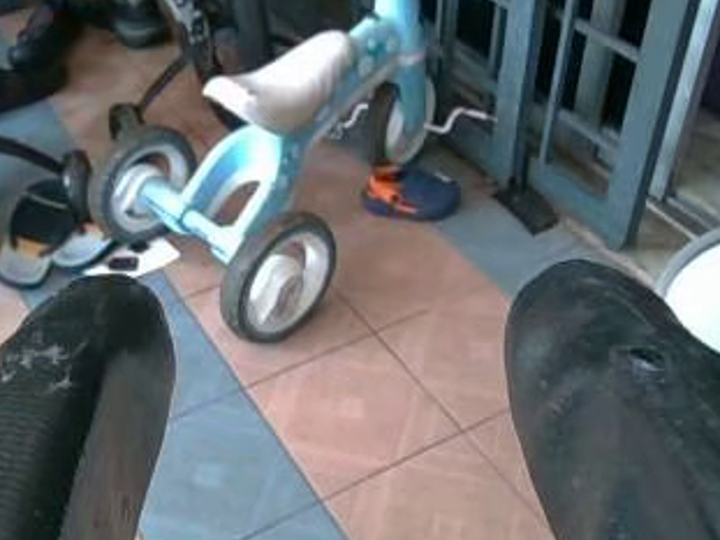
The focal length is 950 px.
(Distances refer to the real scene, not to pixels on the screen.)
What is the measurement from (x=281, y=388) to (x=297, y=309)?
4.19 inches

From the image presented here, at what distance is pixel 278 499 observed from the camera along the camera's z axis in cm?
105.1

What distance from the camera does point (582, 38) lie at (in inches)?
50.71

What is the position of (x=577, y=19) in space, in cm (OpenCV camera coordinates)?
(27.9, -32.3, 124.9)

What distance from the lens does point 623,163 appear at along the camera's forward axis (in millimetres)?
1251

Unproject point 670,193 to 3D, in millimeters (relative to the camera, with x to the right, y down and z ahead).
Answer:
(435, -108, 1378)

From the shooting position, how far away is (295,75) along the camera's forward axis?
1205 mm

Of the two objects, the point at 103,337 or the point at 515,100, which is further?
the point at 515,100

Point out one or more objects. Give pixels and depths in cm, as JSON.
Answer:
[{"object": "small light-blue balance trike", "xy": [276, 156], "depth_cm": 121.7}]

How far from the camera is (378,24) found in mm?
1283

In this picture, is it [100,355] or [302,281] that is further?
[302,281]

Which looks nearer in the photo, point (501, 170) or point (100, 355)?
point (100, 355)

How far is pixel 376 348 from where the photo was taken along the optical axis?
1198mm

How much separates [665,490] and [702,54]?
1.290 m

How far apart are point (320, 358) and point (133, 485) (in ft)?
3.631

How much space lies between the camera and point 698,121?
1505 millimetres

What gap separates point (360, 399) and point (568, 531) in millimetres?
1061

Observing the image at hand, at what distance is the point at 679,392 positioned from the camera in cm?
7.4
